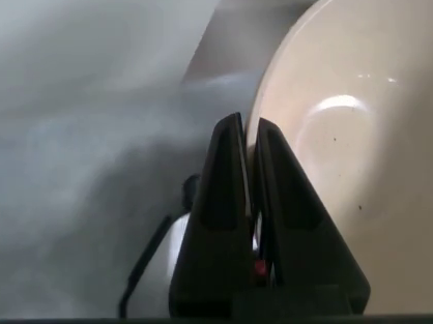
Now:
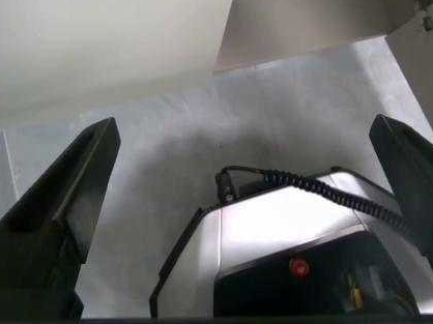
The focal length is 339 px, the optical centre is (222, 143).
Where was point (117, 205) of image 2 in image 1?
[77, 214]
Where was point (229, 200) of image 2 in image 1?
[192, 207]
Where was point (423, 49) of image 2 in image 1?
hidden
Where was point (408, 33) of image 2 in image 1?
hidden
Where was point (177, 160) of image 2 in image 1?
[139, 169]
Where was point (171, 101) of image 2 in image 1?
[133, 110]
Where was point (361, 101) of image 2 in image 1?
hidden
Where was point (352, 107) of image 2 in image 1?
hidden
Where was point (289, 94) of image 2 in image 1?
[246, 105]
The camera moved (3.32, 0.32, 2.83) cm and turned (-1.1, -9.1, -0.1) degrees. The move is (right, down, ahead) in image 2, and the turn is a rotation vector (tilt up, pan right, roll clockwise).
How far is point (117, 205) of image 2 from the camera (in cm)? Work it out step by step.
Match in image 1: (77, 214)
Lens distortion: small
Corrected for the turn = (77, 214) rotated by (1.1, 9.1, 0.1) degrees = (137, 204)
Shift in x = 137 - 117 = 20 px
Pixels from centre = 137 - 222 = -85 px
Depth = (focal length · move right - pixels from centre · move ahead) / shift = (339 · 3.32 - (-85) · 2.83) / 20 = (1125.48 - (-240.55)) / 20 = 1366.03 / 20 = 68.3 cm
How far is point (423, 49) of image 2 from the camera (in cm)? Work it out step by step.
Match in image 1: hidden, so can't triangulate
Depth by eye ≈ 55.7 cm
